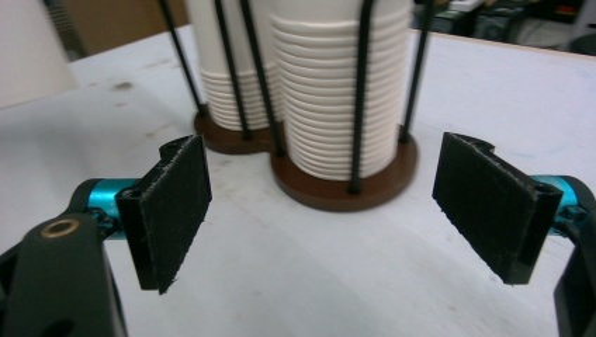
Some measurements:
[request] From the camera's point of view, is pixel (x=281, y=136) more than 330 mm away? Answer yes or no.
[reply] No
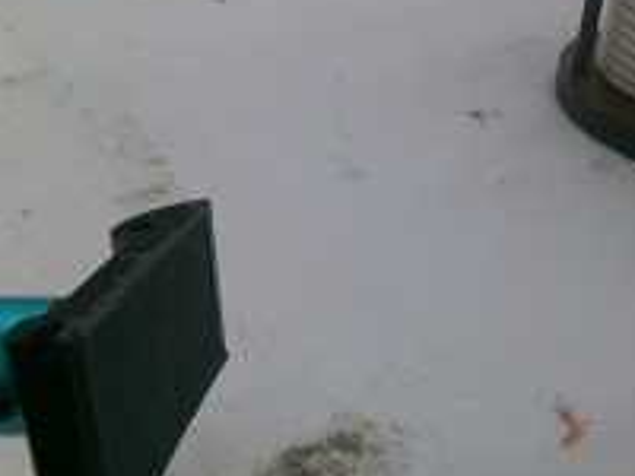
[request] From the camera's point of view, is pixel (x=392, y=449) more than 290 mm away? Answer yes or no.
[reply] No
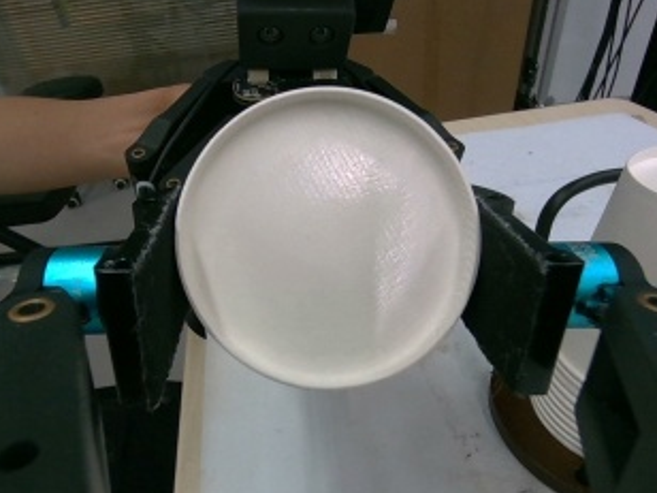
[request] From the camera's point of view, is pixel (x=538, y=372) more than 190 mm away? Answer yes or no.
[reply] No
